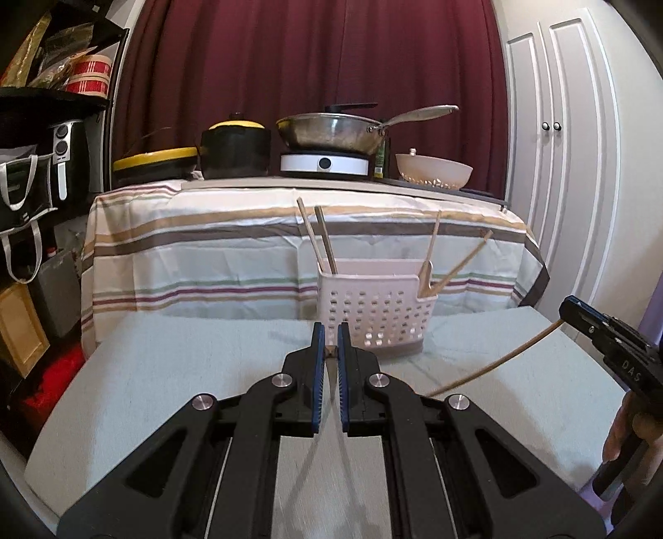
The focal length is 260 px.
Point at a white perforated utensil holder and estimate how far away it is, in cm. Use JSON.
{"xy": [371, 294], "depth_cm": 34.1}
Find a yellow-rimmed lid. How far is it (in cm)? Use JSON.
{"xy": [160, 156], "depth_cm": 52.8}
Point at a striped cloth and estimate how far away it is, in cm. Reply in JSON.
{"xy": [208, 253], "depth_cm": 51.3}
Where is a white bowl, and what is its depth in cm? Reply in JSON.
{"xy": [417, 169], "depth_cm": 60.8}
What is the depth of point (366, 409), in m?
0.067
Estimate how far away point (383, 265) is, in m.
0.397
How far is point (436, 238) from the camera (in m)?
0.549
